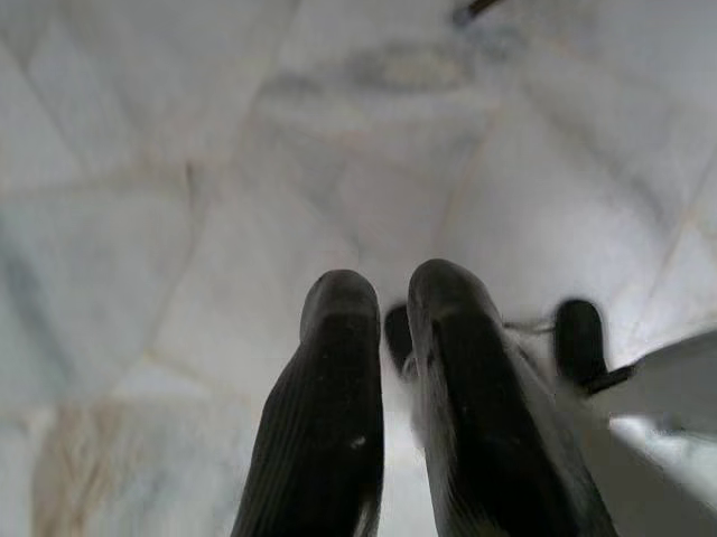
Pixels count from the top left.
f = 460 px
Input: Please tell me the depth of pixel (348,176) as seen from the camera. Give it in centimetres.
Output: Roughly 65.8 centimetres from the viewpoint.
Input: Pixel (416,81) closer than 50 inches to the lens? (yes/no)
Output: yes
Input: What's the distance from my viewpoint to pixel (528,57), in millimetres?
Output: 654 millimetres from the camera.
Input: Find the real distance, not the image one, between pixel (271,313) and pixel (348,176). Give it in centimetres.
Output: I'd say 22.9 centimetres.
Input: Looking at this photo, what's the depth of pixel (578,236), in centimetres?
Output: The camera is 64.3 centimetres from pixel (578,236).
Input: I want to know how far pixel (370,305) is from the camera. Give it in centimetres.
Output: Close to 9.0 centimetres.
